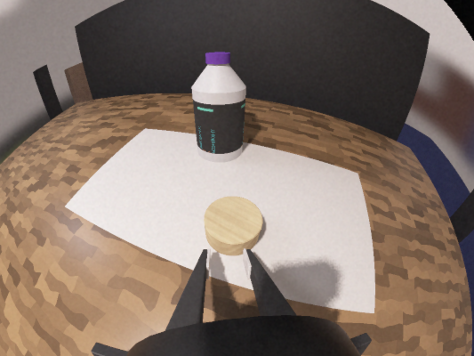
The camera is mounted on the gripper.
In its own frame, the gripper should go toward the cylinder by 5mm right and 21mm up.
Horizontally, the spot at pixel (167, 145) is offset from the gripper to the left.
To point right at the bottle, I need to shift 6mm left and 140mm up.
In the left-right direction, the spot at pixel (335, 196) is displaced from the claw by 152mm right.
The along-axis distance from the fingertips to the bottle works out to 79mm.
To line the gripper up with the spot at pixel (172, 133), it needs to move 89mm left.
